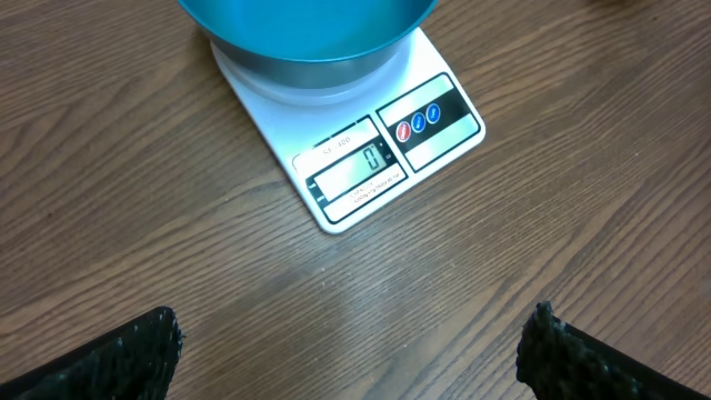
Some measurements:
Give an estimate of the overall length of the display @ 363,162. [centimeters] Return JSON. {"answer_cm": 5.1}
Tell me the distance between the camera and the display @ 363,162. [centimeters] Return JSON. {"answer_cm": 26.2}
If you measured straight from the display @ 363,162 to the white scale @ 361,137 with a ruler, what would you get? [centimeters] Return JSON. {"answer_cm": 1.9}
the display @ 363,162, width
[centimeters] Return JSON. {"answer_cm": 2.0}
